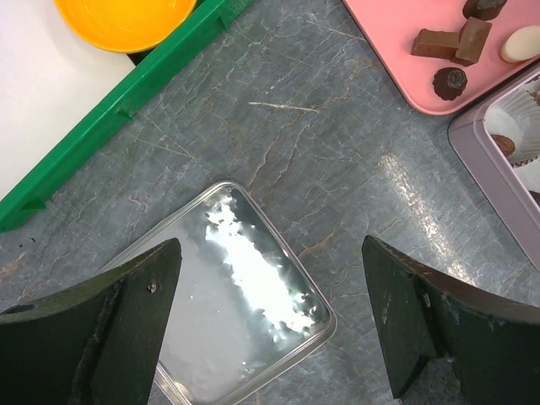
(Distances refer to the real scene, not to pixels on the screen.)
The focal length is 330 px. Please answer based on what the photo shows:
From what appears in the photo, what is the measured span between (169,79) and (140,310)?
26.9cm

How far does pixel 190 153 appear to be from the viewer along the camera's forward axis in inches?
12.77

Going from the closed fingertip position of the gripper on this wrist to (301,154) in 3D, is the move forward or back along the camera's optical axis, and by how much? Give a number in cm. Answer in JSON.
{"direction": "forward", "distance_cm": 16.9}

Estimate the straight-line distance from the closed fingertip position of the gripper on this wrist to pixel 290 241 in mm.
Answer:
176

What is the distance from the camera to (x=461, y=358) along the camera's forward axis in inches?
2.77

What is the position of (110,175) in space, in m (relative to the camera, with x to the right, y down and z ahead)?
(-0.165, -0.028, 0.330)

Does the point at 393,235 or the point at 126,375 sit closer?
the point at 126,375

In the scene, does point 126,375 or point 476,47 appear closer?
point 126,375

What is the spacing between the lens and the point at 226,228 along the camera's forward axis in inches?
12.78

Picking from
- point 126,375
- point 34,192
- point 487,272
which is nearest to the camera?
point 126,375

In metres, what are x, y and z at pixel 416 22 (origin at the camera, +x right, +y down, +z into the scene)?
(0.131, -0.168, 0.304)

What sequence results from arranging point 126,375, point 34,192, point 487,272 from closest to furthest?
point 126,375, point 34,192, point 487,272

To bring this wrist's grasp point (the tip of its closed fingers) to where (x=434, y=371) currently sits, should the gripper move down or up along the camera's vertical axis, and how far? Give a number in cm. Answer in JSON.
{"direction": "down", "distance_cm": 2.4}

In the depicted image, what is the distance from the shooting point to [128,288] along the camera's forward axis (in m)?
0.096

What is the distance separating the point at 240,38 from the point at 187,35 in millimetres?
73

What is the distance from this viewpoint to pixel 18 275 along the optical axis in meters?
0.340

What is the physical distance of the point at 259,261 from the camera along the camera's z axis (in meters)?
0.325

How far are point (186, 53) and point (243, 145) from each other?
96mm

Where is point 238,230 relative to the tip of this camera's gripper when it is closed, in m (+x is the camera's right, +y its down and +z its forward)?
(-0.034, 0.008, 0.175)

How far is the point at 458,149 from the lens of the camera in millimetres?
302

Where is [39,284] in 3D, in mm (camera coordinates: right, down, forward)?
(-245, 84, 340)

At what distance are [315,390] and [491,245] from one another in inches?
8.77

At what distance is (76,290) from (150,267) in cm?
2.8

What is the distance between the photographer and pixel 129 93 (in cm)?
26.2

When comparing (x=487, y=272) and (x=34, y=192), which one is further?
(x=487, y=272)

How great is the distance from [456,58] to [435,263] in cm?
19.0

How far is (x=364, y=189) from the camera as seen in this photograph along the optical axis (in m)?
0.317
